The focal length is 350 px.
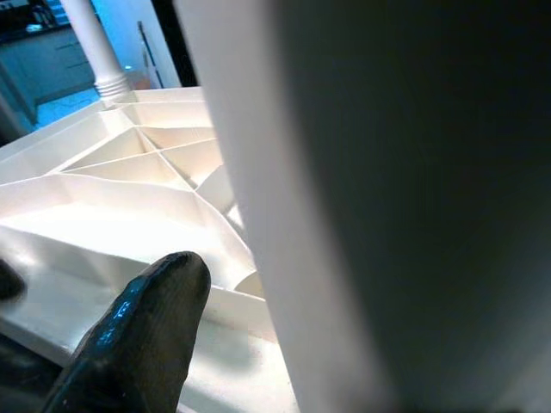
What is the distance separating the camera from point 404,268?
9.3cm

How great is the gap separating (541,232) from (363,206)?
42mm

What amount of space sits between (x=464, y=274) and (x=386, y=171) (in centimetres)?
3.3

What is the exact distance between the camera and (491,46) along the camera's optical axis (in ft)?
0.247

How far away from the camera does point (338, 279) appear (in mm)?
102

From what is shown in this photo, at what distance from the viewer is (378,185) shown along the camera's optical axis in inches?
3.62

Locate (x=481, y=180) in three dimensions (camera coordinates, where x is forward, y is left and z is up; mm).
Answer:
(83, -49, 5)

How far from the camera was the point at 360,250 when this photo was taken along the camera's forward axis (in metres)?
0.098

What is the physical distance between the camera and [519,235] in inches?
3.30

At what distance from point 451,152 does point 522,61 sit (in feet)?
0.075

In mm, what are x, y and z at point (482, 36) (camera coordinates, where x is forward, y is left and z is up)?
(76, -45, 36)

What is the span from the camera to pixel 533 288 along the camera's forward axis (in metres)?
0.086

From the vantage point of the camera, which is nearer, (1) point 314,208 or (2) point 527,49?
(2) point 527,49

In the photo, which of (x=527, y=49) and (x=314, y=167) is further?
(x=314, y=167)

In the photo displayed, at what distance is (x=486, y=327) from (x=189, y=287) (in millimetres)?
76

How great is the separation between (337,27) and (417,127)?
33mm

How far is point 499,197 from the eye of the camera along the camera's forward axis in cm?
8.3

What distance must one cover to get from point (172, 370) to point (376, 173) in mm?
68

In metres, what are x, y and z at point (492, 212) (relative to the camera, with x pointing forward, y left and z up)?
(0.084, -0.053, -0.002)

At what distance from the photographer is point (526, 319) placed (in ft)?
0.290
